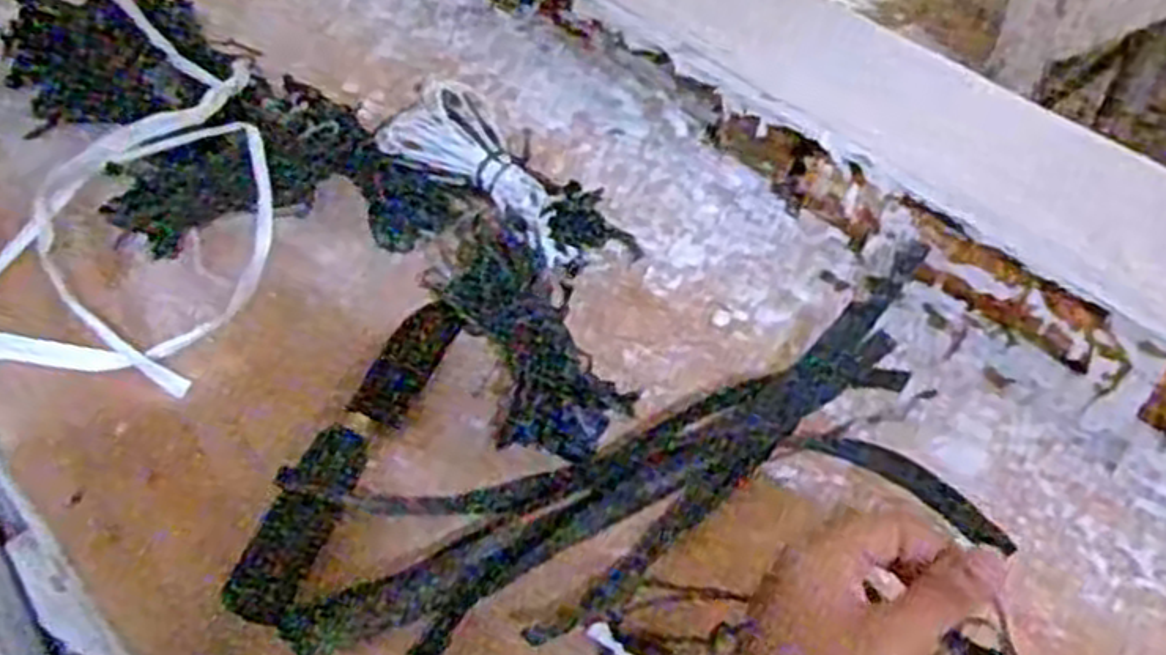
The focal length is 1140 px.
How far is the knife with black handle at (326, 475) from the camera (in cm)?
52.3
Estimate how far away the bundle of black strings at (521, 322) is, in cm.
57.0
